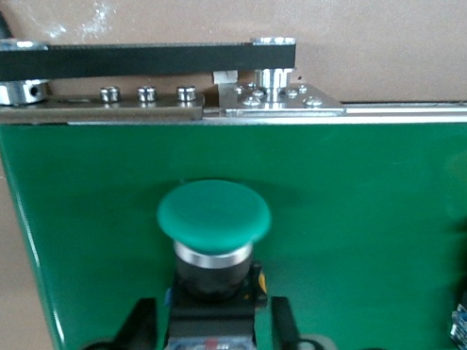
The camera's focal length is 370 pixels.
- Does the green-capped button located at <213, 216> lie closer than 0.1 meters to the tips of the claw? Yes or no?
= yes
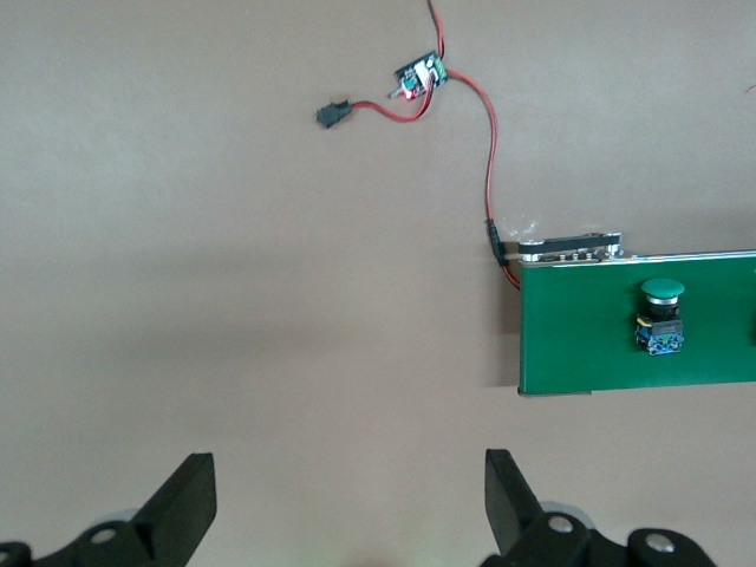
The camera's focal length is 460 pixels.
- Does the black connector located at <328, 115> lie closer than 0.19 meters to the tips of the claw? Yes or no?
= no
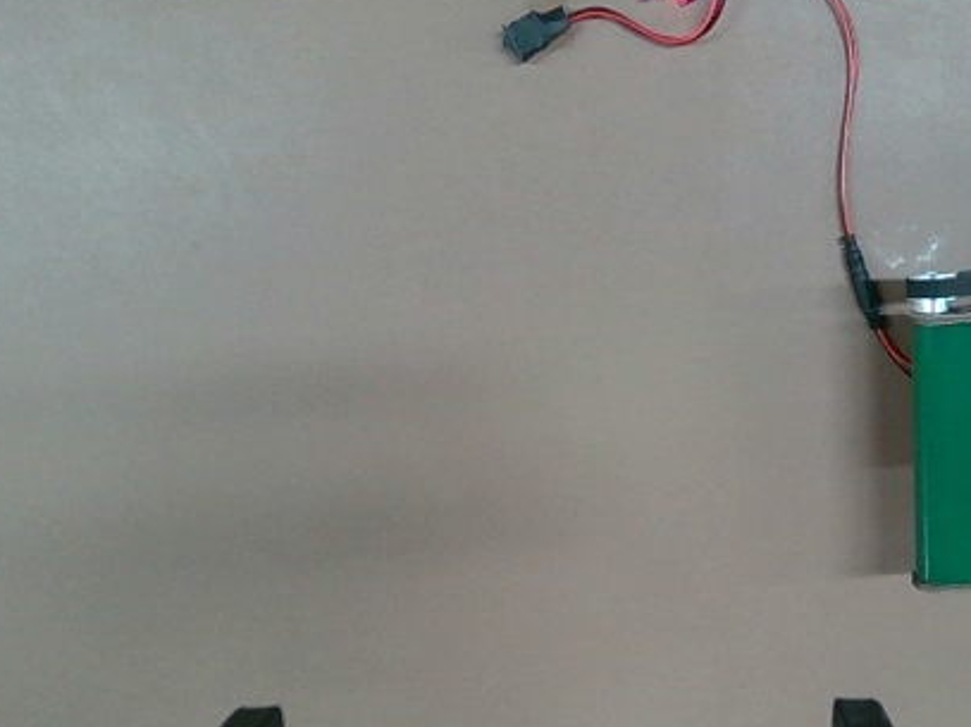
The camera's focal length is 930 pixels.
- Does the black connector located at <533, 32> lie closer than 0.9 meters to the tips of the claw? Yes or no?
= yes
